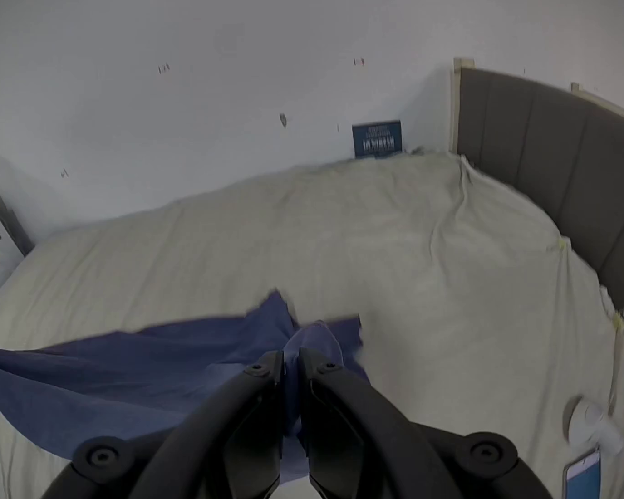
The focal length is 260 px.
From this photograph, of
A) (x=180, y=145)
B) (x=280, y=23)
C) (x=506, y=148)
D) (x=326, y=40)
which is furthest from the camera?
(x=180, y=145)

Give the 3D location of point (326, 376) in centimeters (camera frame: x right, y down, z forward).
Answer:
(0.5, 4.2, 8.0)

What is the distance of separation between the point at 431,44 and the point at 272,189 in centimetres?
73.9

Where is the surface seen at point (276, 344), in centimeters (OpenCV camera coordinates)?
(-4.6, 12.7, 33.0)

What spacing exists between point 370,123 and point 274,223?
20.28 inches

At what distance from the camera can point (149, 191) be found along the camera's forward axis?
86.4 centimetres

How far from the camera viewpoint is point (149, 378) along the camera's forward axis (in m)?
0.30

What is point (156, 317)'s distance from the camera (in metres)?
0.42

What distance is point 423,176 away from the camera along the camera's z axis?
643 mm

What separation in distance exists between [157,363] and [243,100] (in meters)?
0.76

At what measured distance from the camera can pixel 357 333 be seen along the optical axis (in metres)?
0.34

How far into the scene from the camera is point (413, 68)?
683 mm

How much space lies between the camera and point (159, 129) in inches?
28.56

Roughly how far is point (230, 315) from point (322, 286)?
0.525 feet

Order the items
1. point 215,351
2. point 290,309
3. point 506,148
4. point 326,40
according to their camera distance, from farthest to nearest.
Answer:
1. point 326,40
2. point 506,148
3. point 290,309
4. point 215,351

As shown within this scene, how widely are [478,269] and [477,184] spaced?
0.28m

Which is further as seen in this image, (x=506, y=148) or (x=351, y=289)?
(x=506, y=148)

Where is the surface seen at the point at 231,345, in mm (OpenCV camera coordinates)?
(-113, 137, 339)

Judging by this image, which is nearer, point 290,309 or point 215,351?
point 215,351

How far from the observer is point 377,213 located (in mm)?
555

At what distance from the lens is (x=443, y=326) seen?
1.081ft

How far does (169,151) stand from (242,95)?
328 millimetres

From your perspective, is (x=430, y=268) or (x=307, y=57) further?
(x=307, y=57)
